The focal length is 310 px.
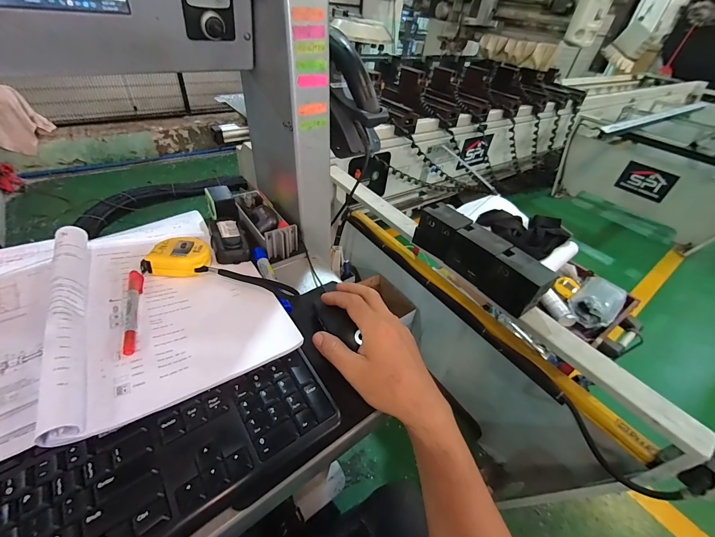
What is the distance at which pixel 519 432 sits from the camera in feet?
3.795

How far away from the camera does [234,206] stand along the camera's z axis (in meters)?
0.533

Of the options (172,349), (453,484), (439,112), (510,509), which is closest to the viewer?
(453,484)

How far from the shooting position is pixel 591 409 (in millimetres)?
882

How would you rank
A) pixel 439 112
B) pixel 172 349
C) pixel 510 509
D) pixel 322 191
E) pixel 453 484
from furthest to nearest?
1. pixel 439 112
2. pixel 510 509
3. pixel 322 191
4. pixel 172 349
5. pixel 453 484

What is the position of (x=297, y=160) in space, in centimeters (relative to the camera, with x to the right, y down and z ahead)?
(-8.8, -15.9, 46.3)

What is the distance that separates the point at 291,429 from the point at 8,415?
9.43 inches

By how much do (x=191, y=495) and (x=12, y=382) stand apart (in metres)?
0.204

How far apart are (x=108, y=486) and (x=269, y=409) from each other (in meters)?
0.128

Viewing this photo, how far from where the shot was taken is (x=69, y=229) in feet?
1.332

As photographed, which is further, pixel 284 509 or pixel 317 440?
pixel 284 509

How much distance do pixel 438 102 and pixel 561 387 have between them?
205.2cm

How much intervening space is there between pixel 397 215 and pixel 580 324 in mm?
722

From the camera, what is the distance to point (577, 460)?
96.1 centimetres

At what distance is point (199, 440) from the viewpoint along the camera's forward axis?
274 mm

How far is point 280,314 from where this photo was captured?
0.366 meters

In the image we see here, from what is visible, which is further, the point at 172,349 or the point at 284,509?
the point at 284,509

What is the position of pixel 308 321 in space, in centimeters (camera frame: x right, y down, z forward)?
(-6.2, 6.7, 39.8)

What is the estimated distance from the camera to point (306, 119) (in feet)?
1.425

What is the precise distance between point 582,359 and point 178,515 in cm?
94.1

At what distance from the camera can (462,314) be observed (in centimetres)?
109.8

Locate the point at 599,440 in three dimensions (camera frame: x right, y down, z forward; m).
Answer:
(0.753, 0.535, 0.974)

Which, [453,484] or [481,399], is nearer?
[453,484]
